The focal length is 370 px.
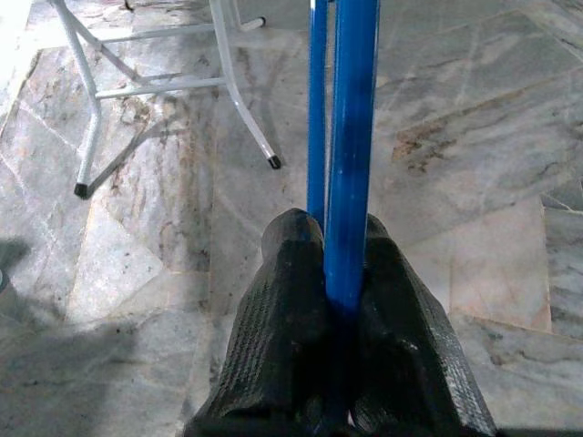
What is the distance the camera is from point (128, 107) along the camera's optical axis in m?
1.033

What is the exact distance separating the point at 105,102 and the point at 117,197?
1.056 ft

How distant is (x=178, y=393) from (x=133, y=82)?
85.8 cm

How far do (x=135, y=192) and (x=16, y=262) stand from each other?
298 mm

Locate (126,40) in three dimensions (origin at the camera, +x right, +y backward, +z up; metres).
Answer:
(-0.494, -1.102, 0.519)

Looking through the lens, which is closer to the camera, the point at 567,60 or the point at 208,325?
the point at 208,325

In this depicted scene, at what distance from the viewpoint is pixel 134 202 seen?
0.895m

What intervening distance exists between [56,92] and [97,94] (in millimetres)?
288

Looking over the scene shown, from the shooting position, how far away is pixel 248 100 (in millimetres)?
1034

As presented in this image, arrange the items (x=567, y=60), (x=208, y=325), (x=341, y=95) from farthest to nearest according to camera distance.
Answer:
(x=567, y=60), (x=208, y=325), (x=341, y=95)

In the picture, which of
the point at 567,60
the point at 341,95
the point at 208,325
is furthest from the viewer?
the point at 567,60

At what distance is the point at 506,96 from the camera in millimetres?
1004

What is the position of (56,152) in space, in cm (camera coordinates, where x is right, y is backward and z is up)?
(-61.4, -96.5, 16.1)

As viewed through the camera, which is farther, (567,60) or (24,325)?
(567,60)

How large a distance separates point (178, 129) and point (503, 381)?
3.088ft

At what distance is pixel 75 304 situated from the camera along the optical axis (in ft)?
2.597

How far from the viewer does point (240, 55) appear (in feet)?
3.668

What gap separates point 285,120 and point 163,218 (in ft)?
1.339

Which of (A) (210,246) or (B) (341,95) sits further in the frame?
(A) (210,246)

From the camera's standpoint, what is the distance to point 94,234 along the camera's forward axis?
0.861 m

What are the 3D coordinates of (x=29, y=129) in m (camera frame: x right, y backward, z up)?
(-0.711, -1.003, 0.229)

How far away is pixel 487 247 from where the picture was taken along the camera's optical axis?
82.1 centimetres
